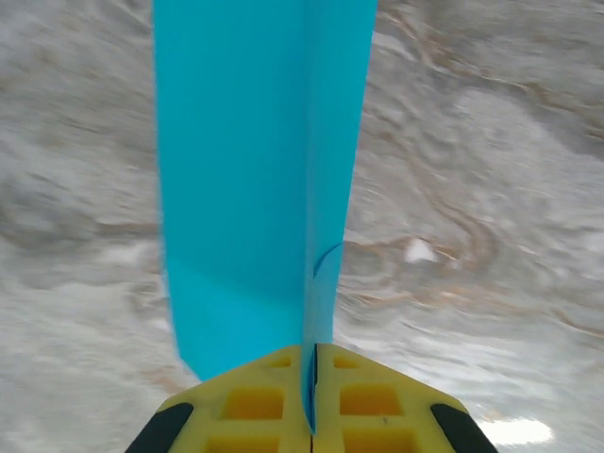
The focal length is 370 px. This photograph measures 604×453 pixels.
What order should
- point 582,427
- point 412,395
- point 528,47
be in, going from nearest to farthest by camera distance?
1. point 412,395
2. point 582,427
3. point 528,47

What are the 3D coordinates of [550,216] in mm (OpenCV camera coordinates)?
(182, -8, 274)

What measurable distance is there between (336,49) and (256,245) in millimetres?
158

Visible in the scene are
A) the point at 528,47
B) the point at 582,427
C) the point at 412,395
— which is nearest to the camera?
the point at 412,395

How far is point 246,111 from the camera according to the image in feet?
0.896

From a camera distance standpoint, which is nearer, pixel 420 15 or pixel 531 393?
pixel 531 393

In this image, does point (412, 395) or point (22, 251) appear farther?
point (22, 251)

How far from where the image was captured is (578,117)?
0.278 metres

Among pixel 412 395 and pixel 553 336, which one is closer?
pixel 412 395

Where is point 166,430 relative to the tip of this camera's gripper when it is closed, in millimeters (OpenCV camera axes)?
(-23, -4, -37)

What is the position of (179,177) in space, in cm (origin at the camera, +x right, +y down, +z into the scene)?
(-9.8, -3.8, 28.7)

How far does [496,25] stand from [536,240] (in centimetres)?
16.9

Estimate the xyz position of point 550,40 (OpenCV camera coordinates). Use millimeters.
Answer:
(189, -145, 283)

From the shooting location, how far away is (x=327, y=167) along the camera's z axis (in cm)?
27.4

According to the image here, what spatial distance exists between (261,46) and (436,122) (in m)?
0.142

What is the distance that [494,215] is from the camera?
0.276m

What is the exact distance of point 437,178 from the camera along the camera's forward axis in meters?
0.280

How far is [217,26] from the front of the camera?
0.907 feet

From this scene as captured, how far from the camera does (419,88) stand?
0.938ft

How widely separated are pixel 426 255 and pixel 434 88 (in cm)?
12.9

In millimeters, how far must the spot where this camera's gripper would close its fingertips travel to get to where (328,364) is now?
15

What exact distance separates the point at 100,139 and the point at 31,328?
0.523ft

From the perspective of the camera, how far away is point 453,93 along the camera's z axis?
28.4 centimetres

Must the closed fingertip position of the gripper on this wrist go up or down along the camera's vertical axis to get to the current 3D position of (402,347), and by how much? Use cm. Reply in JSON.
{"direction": "down", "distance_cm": 5.4}

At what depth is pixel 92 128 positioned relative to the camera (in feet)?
0.976

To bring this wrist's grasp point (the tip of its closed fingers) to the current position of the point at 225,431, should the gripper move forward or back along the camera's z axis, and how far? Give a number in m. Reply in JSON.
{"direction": "back", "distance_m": 0.035}

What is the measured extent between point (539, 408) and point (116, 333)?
319 mm
